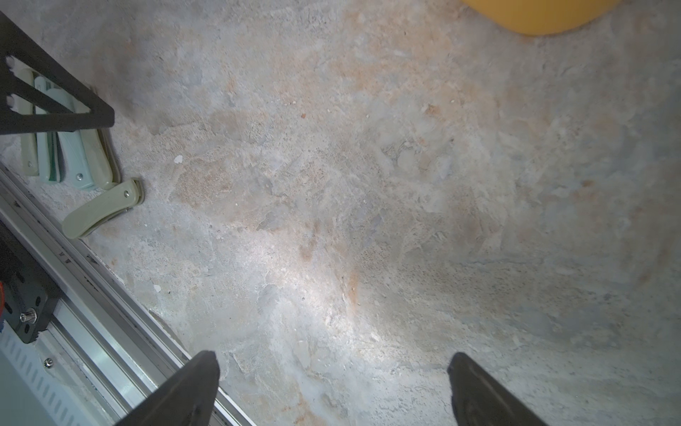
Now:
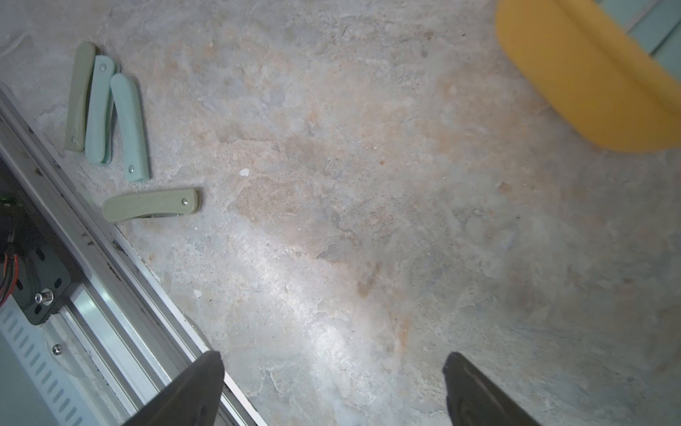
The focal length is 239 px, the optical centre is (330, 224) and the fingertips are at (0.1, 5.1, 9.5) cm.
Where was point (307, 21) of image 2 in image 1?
out of view
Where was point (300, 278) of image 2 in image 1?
[245, 254]
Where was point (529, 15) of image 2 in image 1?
out of view
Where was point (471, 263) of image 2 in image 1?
[409, 201]
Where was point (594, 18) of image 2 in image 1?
out of view
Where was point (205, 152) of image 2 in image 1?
[141, 148]
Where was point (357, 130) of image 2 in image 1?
[274, 89]
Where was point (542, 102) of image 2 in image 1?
[457, 3]
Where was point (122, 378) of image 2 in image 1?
[107, 381]
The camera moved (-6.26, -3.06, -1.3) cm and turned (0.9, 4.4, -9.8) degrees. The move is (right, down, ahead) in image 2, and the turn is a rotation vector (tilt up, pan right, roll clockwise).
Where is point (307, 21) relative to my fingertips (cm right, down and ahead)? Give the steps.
In image 1: out of view, so can't triangulate
Depth by eye ≈ 20.7 cm
Right of the camera ≈ -2.0 cm
Down from the camera ≈ -16.4 cm
Offset = (right, down, depth) - fingertips = (-2.0, -16.4, 20.7) - (0.1, 5.1, 9.5) = (-2.1, -21.5, 11.2) cm
Is that point where the fingertips would close? no
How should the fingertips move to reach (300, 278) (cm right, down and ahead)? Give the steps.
In image 1: (245, 254)
Lens distortion: small
Corrected for the turn = (245, 254) rotated by (-0.9, -4.4, 9.8) degrees = (219, 242)
Shift in x = 219 - 300 = -81 px
Pixels from centre = 219 - 330 = -111 px
Depth = (focal length · move right - pixels from centre · move ahead) / shift = (239 · (-6.26) - (-111) · (-1.3)) / (-81) = (-1496.14 - 144.3) / (-81) = -1640.44 / (-81) = 20.3 cm
Right of the camera ≈ -2.6 cm
Down from the camera ≈ 4.3 cm
Offset = (right, down, depth) - fingertips = (-2.6, 4.3, 20.3) - (0.1, 5.1, 9.5) = (-2.7, -0.8, 10.8) cm
Is that point where the fingertips would close? no
